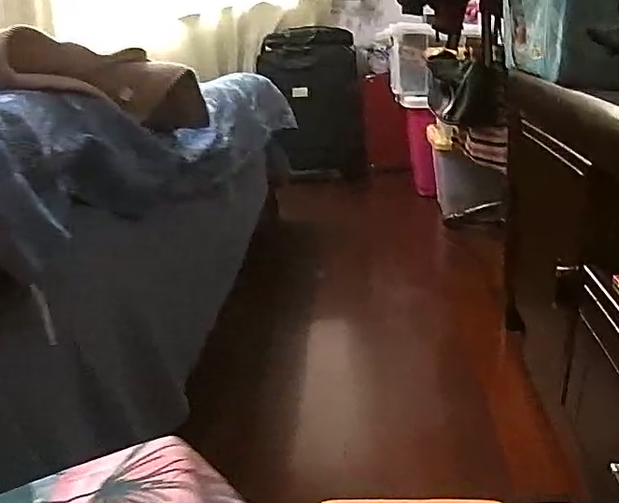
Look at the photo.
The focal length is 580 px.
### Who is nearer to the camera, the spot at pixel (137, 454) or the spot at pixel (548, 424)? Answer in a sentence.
That's the spot at pixel (137, 454).

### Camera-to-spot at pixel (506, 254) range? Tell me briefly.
About 132.6 centimetres.

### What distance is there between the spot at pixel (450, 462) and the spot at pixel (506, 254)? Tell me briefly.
Looks like 56.4 centimetres.

